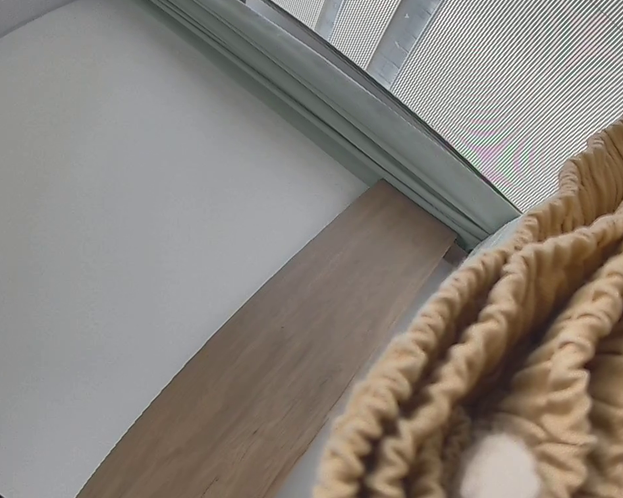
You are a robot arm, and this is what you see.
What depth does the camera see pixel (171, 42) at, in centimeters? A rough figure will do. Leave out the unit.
162
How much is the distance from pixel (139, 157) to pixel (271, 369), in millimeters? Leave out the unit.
908
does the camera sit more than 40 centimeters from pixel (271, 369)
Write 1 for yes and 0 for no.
1
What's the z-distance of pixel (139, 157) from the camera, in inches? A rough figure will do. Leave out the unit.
50
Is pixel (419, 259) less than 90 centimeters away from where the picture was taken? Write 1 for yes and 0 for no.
0
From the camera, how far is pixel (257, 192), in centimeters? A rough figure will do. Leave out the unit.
129
